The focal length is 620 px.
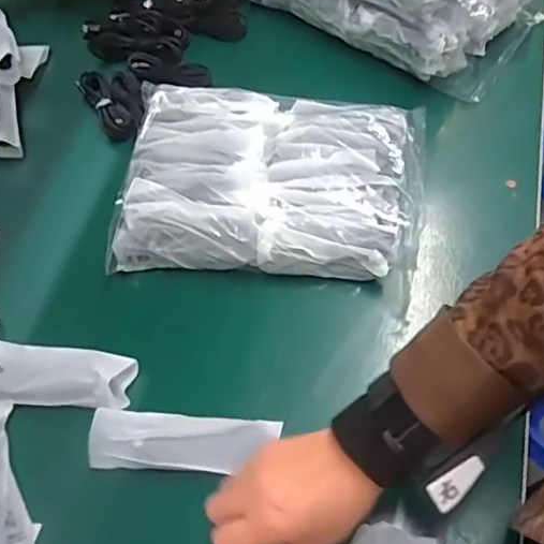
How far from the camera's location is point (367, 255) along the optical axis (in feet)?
1.896

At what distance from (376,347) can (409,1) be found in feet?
1.198

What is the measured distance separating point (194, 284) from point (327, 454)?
0.241 m

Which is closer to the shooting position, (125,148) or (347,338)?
(347,338)

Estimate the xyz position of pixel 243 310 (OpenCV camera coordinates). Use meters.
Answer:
(-0.028, 0.037, 0.599)

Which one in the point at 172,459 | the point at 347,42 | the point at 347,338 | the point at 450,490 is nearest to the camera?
the point at 450,490

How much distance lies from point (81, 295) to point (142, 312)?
72 millimetres

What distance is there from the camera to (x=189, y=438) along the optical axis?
520mm

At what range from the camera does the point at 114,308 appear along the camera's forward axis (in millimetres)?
623

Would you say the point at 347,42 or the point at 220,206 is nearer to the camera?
the point at 220,206

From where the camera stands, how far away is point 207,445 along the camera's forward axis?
0.516m

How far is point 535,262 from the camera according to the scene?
0.373m

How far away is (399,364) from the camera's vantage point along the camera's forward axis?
0.415m

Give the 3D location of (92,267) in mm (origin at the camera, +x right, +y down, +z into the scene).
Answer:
(-187, -5, 650)

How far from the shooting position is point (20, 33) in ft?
2.733

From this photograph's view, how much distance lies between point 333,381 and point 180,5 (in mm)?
504

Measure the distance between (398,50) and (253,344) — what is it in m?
0.379

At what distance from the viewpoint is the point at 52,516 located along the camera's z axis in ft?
1.723

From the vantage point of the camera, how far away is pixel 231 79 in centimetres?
75.3

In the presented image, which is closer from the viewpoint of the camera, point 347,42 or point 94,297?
point 94,297

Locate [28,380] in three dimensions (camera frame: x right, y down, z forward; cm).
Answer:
(-21.6, 9.6, 55.8)

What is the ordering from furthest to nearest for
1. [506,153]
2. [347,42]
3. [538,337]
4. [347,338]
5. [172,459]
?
1. [347,42]
2. [506,153]
3. [347,338]
4. [172,459]
5. [538,337]

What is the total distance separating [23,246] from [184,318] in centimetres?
20.6
